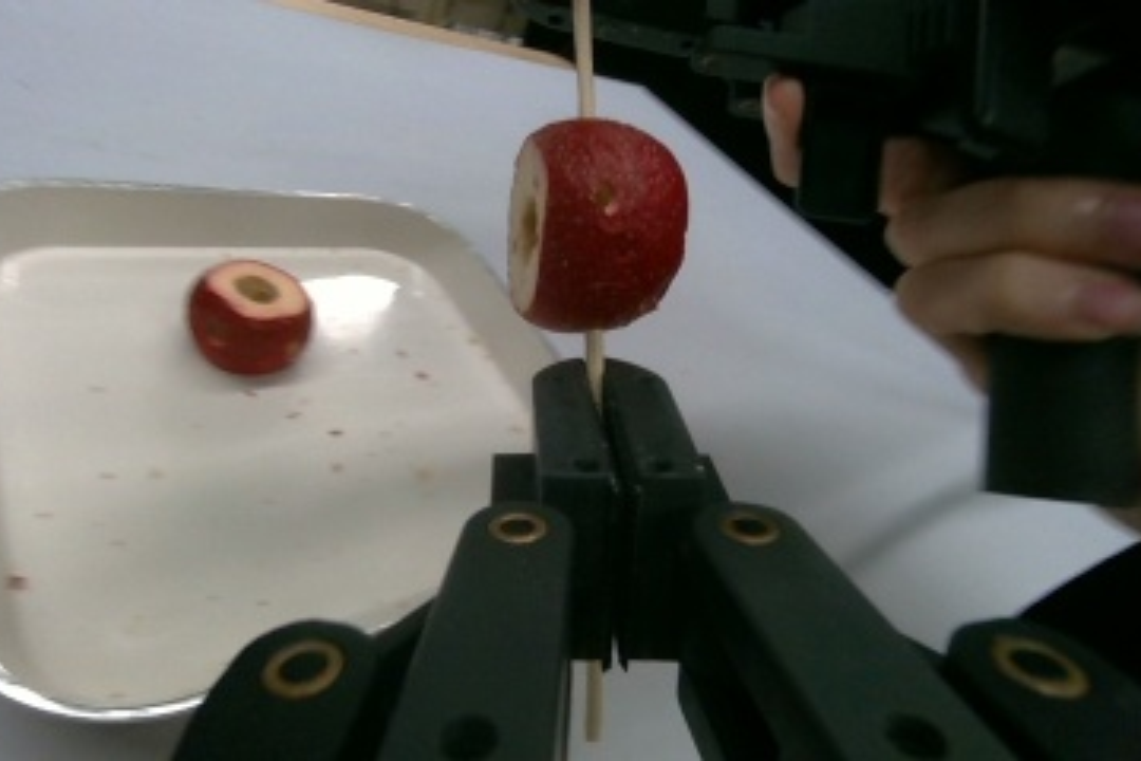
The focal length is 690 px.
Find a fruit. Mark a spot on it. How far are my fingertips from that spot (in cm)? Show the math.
Where the fingertips would meet: pixel (582, 426), depth ≈ 11.4 cm
Fruit: pixel (248, 309), depth ≈ 17.1 cm
Ahead = object depth − fingertip depth = 17.1 − 11.4 = 5.7 cm
Right of the fingertips ≈ -7.8 cm
Down from the fingertips ≈ -2.5 cm
Total distance = √(ahead² + right² + down²) = √(5.7² + (-7.8)² + (-2.5)²) = 10.0 cm
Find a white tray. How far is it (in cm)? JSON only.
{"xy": [185, 505], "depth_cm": 15.0}
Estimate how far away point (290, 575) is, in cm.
14.8
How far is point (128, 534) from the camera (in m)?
0.140
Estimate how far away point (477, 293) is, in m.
0.238
